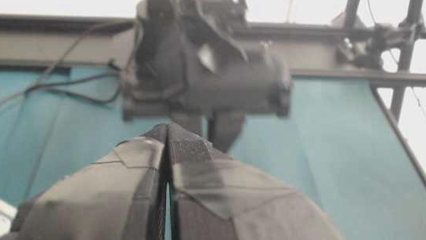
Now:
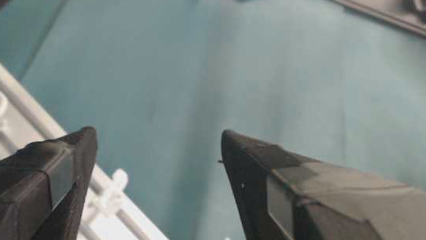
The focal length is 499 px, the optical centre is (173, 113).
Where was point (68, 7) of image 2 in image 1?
[51, 143]
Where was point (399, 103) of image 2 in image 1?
[354, 135]
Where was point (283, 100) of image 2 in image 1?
[250, 161]
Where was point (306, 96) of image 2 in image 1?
[270, 152]
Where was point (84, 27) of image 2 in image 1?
[67, 154]
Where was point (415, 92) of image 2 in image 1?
[366, 123]
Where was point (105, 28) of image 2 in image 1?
[85, 150]
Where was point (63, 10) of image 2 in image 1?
[48, 146]
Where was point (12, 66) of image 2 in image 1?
[14, 200]
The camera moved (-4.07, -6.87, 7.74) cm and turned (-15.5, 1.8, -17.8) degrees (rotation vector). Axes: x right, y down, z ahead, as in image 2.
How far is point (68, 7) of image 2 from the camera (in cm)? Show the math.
Match in image 1: (51, 143)
Lens distortion: small
Corrected for the turn = (51, 143) rotated by (15.5, -1.8, 17.8) degrees = (48, -35)
Disparity in y = -35 - 7 = -42 px
Pixels from centre = -35 - 113 = -148 px
Depth = (focal length × move down - pixels from centre × move ahead) / disparity = (499 × (-6.87) - (-148) × 7.74) / (-42) = (-3428.13 - (-1145.52)) / (-42) = -2282.61 / (-42) = 54.3 cm
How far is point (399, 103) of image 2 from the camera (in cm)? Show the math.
Match in image 1: (354, 135)
Lens distortion: small
Corrected for the turn = (354, 135) rotated by (15.5, -1.8, 17.8) degrees = (344, 54)
Disparity in x = 344 - 399 = -55 px
Pixels from centre = 344 - 173 = 171 px
Depth = (focal length × move right - pixels from centre × move ahead) / disparity = (499 × (-4.07) - 171 × 7.74) / (-55) = (-2030.93 - 1323.54) / (-55) = -3354.47 / (-55) = 61.0 cm
